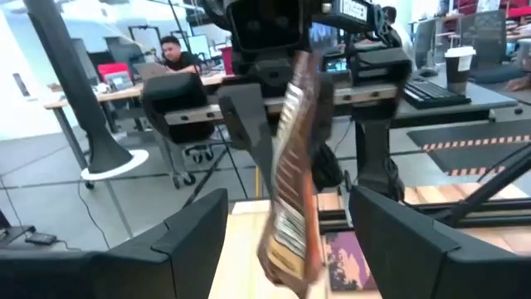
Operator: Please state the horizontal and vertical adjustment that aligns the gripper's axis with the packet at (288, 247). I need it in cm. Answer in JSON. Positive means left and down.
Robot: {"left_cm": 0, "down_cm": 3}
